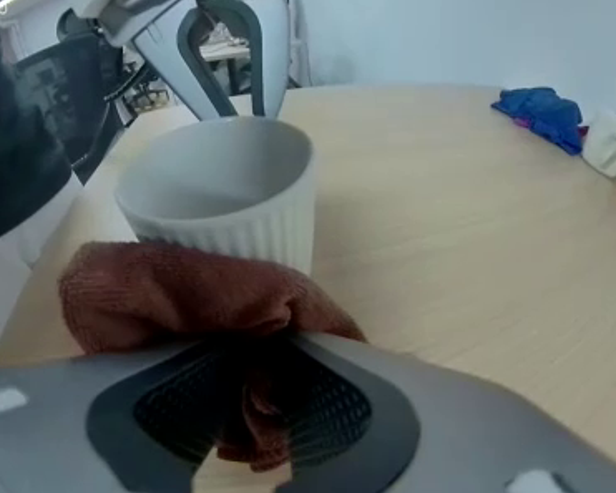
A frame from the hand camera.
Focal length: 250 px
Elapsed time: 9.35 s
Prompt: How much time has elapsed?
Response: The elapsed time is 9.35 s.

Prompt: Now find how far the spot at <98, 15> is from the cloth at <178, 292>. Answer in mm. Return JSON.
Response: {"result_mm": 173}

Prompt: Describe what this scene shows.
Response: A gripper's jaws are at the bottom of the view, around a brown cloth beside a white ribbed container on a light wooden table. Another gripper reaches toward the container from the top, and some blue and white fabric lies at the far right. An office chair and other furniture are visible in the background at the left.

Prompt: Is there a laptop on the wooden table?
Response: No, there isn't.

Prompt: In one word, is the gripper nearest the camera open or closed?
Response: Closed

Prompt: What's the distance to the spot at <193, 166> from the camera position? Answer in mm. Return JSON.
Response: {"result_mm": 121}

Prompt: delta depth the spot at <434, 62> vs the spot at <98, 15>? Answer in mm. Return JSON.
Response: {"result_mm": 768}

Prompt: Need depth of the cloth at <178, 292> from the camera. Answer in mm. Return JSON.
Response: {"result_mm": 87}

